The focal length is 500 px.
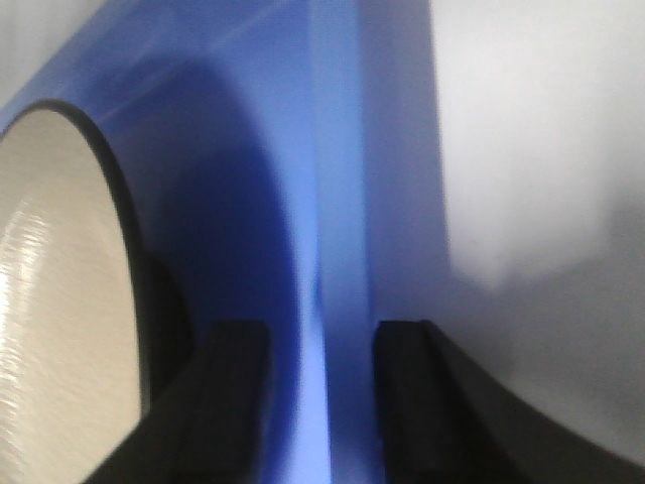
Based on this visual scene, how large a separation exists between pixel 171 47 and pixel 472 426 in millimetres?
185

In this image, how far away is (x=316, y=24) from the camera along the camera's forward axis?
13.5cm

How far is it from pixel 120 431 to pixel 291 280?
0.298ft

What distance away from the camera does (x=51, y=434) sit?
0.736ft

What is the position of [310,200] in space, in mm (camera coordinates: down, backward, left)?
(-8, -153, 3)

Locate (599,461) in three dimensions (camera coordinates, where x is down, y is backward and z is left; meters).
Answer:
(0.030, -0.064, -0.036)

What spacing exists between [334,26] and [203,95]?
0.248 ft

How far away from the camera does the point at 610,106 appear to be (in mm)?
101

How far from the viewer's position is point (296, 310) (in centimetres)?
15.5

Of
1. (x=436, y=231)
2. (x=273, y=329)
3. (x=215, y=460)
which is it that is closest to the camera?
(x=215, y=460)

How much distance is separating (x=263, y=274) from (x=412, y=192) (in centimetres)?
6.1

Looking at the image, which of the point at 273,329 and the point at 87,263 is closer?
the point at 273,329

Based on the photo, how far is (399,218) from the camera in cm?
13.3

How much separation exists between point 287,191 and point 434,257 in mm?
55

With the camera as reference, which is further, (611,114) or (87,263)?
(87,263)

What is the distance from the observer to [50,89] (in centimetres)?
29.7

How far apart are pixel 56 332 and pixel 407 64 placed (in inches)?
7.48

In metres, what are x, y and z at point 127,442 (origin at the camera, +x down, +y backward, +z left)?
(0.031, -0.072, 0.028)

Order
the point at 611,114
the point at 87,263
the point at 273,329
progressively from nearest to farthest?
the point at 611,114
the point at 273,329
the point at 87,263

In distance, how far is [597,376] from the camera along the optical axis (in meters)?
0.099

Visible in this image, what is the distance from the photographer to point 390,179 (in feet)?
0.439

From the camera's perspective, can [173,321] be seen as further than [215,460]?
Yes

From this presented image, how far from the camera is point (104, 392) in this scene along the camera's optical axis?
7.64 inches
